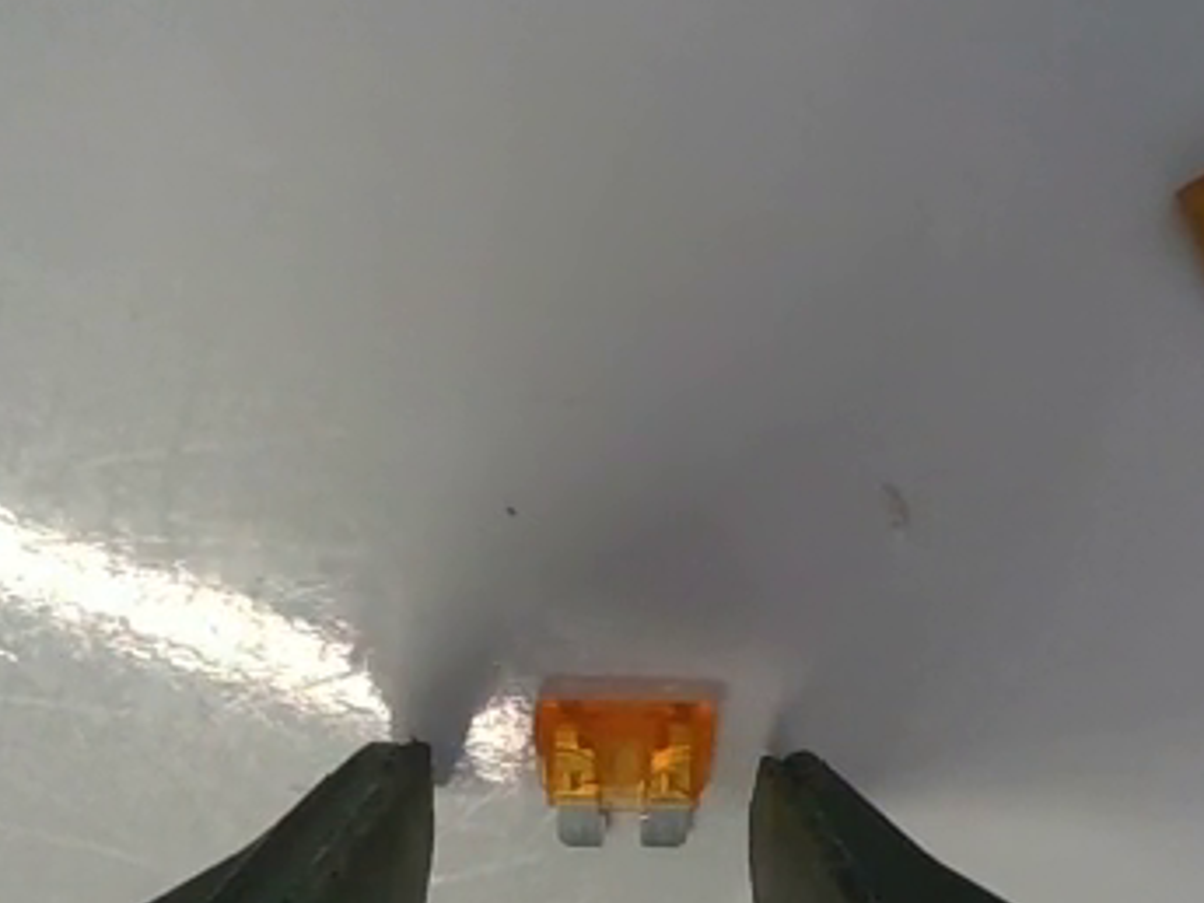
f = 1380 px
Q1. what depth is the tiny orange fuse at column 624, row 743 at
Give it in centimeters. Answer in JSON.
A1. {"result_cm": 14.8}

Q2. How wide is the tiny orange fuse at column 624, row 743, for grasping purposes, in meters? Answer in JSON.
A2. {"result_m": 0.019}

